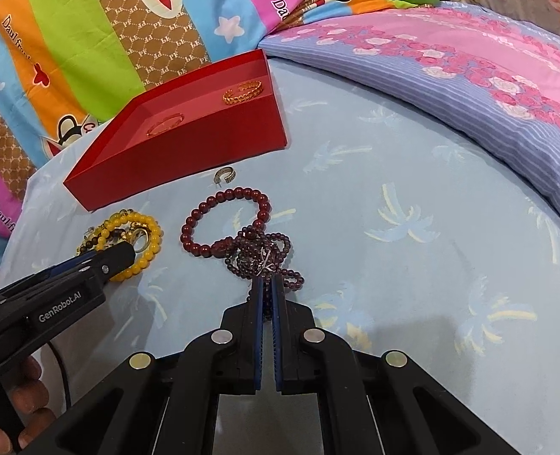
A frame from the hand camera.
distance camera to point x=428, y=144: 7.0 in
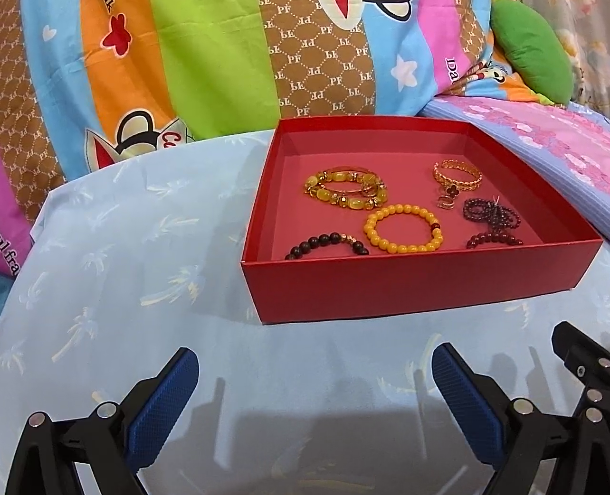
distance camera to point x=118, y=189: 12.7 in
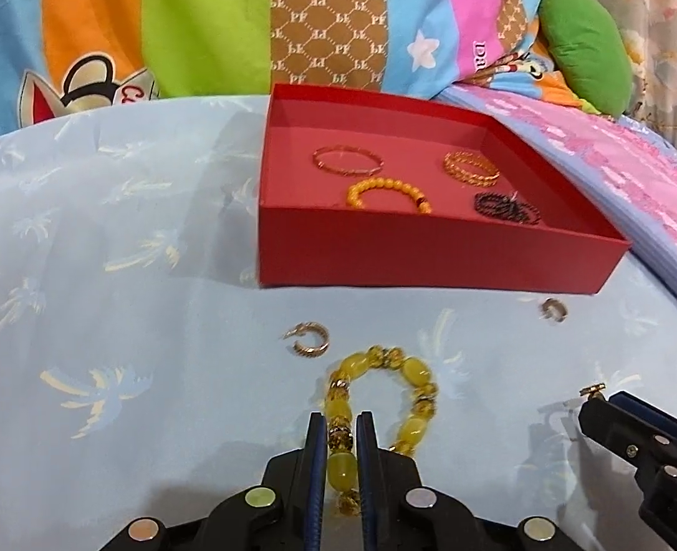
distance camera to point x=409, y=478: 3.2 in
